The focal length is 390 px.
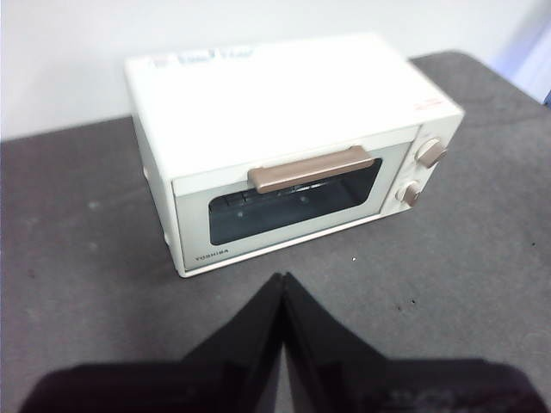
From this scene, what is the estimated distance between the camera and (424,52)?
0.947 m

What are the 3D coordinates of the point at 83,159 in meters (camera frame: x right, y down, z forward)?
(-0.316, -0.076, 0.628)

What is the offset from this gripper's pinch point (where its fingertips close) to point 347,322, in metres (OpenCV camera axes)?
(0.082, 0.117, 0.373)

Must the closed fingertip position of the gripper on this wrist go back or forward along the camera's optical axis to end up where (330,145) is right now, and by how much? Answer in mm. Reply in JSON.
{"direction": "forward", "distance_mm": 282}

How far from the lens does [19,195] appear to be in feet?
1.865

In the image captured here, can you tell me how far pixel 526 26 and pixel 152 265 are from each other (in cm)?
113.6

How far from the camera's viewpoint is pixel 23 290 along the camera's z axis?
47.6cm

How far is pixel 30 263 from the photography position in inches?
19.69

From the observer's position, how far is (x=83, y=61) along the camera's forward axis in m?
0.604

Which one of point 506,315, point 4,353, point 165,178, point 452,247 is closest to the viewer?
point 165,178

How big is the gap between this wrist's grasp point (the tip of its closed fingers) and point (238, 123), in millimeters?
312

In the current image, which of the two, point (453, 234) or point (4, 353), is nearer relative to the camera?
point (4, 353)

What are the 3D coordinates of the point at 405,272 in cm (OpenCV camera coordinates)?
(17.4, 9.3, 55.5)

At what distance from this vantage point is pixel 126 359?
43.8cm

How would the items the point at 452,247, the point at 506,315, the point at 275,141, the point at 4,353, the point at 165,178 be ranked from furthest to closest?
the point at 452,247 > the point at 506,315 > the point at 4,353 > the point at 275,141 > the point at 165,178

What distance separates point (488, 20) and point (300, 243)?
2.660ft

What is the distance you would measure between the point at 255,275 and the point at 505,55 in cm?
102.9

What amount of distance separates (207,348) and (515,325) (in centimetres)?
55.6

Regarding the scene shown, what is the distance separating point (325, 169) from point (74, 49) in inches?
17.51

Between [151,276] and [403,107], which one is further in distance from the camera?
[151,276]

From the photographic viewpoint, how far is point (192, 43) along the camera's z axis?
66.1 cm

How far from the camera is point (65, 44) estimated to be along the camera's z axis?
0.575 m

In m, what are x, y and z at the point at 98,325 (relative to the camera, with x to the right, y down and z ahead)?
(-0.214, 0.139, 0.458)

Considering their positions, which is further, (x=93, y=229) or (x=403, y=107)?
(x=93, y=229)

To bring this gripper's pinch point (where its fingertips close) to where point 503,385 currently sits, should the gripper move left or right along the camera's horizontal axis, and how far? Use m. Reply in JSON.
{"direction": "right", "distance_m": 0.028}

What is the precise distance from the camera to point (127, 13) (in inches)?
22.88

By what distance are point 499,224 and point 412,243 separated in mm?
163
